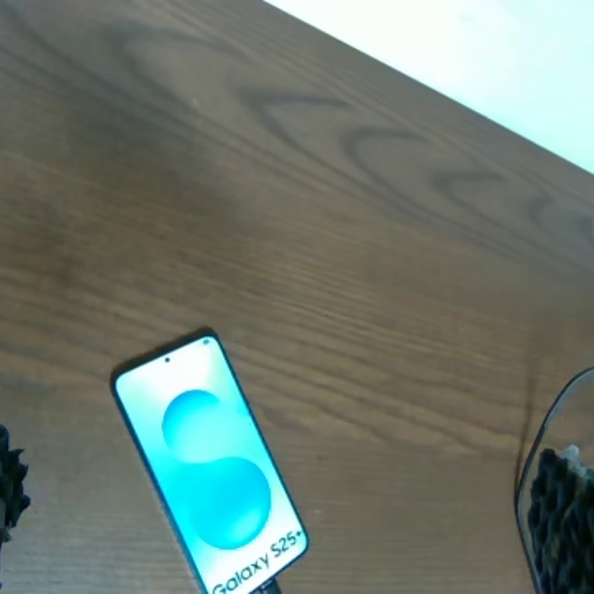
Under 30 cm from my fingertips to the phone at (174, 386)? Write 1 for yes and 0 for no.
1
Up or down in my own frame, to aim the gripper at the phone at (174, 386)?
down
